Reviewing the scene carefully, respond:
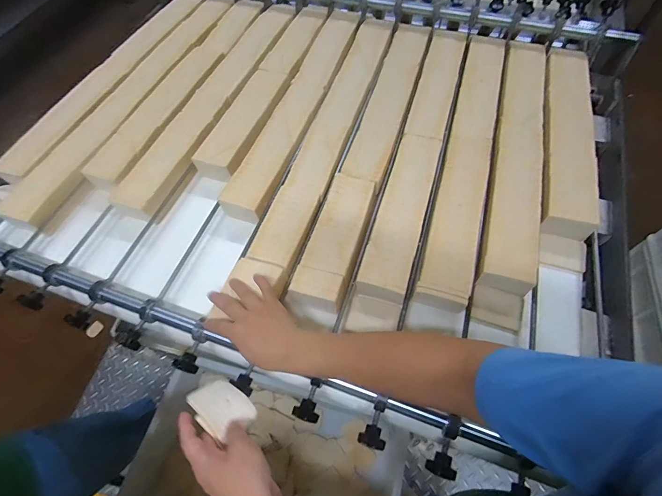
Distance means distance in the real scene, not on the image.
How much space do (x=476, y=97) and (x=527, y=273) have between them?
382mm

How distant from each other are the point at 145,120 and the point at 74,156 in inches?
6.15

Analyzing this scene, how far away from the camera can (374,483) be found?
938 mm

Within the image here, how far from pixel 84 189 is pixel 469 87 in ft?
2.628

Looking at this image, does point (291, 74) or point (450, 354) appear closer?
point (450, 354)

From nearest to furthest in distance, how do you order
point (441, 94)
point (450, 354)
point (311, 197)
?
1. point (450, 354)
2. point (311, 197)
3. point (441, 94)

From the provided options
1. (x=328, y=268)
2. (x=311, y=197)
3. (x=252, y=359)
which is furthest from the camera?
(x=311, y=197)

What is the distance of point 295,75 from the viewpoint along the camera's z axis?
30.81 inches

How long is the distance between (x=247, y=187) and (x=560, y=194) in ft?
1.795

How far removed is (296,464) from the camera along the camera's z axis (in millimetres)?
916

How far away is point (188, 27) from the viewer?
0.882 meters

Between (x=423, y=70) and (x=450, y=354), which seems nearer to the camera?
(x=450, y=354)

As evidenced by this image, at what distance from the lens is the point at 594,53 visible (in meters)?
0.829

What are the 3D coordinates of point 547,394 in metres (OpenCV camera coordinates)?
(0.173, 0.117, 0.275)

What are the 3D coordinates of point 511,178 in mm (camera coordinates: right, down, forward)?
(311, -119, 594)

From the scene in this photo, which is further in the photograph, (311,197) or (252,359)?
(311,197)

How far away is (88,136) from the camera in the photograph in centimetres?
73.0

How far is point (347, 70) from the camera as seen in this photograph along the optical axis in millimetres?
780

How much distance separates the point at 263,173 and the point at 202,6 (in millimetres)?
615

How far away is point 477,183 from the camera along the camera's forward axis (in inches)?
23.99

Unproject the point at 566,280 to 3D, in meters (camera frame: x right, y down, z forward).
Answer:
(0.391, 0.055, 0.571)

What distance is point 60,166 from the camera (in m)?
0.696

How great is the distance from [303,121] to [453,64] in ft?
1.200
